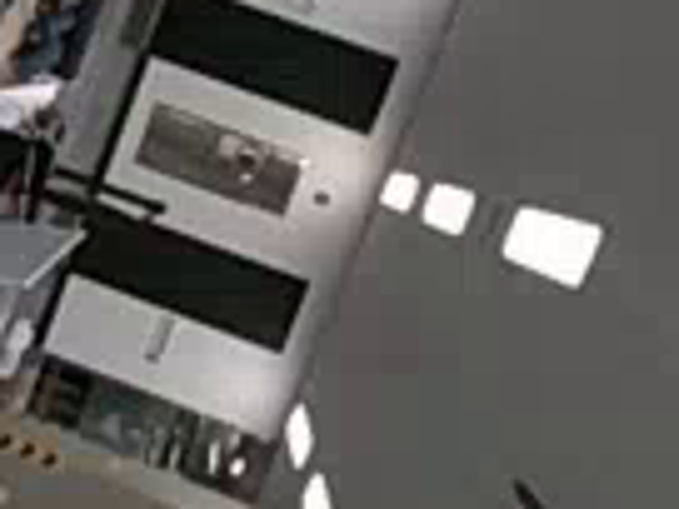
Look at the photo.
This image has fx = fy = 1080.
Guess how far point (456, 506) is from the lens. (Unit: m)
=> It's about 5.456 m away.
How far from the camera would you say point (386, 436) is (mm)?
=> Maybe 7202 mm.
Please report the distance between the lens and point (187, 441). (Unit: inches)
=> 429.6 in or so.
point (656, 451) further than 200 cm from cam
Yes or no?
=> yes
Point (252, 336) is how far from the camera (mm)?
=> It's about 10918 mm away.
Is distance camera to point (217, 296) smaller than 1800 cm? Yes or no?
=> yes
